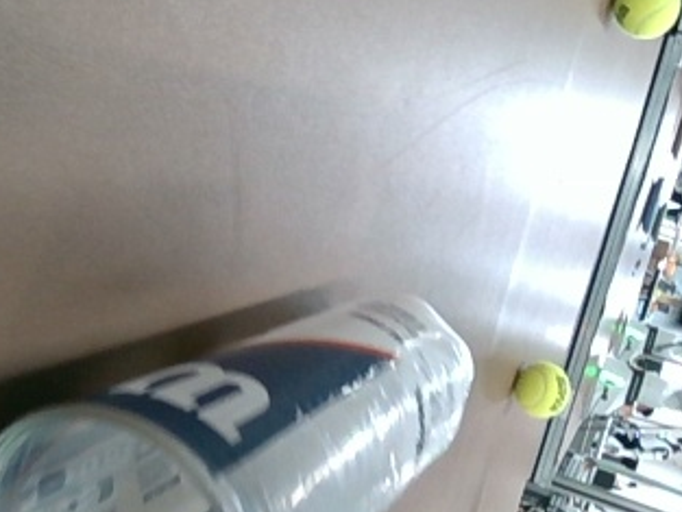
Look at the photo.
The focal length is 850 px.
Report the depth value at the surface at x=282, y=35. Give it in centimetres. I'd say 27.9 centimetres.
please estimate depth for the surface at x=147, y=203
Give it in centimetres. I'd estimate 23.9 centimetres.
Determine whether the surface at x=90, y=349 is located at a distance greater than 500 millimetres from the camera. No.
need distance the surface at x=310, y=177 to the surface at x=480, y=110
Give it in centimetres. Estimated: 23.0 centimetres.
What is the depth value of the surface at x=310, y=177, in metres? Approximately 0.330 metres.
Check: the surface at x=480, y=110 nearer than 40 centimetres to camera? No.
